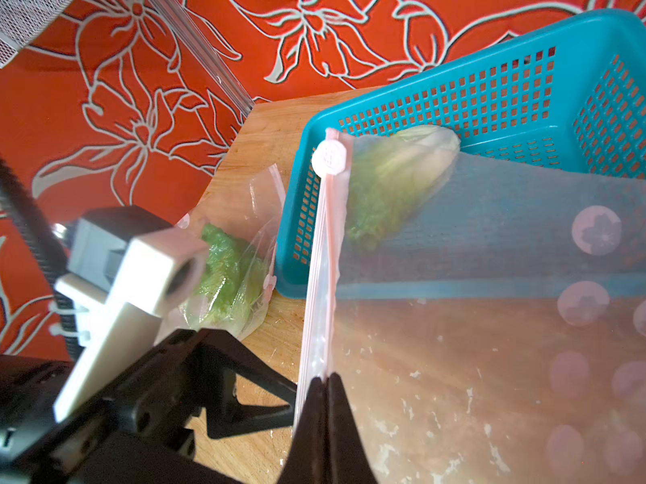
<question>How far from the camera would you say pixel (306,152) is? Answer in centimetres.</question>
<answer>38.5 centimetres.</answer>
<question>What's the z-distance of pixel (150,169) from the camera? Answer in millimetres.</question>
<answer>627 millimetres.</answer>
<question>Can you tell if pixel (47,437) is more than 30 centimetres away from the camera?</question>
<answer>No.</answer>
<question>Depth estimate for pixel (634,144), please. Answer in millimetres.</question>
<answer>225 millimetres.</answer>
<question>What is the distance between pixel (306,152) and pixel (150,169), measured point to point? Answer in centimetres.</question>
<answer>44.6 centimetres.</answer>
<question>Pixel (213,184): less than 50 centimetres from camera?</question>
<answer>No.</answer>
